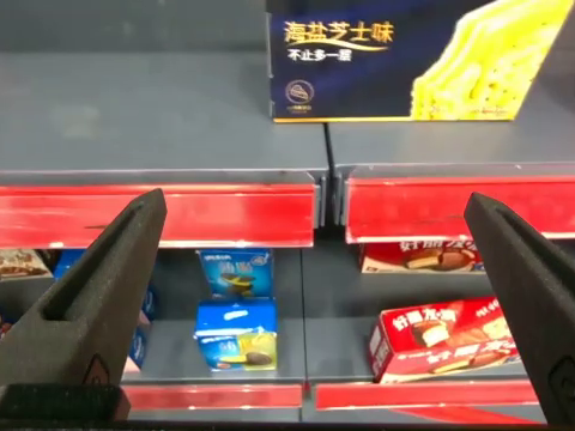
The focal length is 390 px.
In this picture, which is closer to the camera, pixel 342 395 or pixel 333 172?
pixel 333 172

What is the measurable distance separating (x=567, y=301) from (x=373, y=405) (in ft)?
1.835

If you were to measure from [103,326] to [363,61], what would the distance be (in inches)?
7.98

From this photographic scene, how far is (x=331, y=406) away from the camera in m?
0.581

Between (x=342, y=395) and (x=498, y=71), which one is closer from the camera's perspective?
(x=498, y=71)

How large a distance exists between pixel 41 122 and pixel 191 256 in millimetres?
427

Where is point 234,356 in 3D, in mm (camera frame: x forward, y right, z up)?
(521, -71, -188)

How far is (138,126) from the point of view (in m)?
0.261

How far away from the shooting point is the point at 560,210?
0.235 metres

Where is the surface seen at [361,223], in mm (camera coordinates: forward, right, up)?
(239, 45, -5)

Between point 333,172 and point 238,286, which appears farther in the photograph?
point 238,286

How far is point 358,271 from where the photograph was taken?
66.3 centimetres

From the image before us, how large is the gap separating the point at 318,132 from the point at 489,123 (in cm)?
11.4

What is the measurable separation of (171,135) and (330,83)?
106 mm

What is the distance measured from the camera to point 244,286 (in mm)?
595

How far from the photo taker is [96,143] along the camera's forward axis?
0.819ft

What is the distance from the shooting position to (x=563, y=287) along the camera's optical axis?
0.086 meters

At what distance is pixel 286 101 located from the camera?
0.248m

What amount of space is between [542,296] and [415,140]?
6.90 inches

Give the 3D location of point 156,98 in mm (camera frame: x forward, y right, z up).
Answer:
(281, -94, 84)

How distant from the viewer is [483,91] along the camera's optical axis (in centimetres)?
24.0
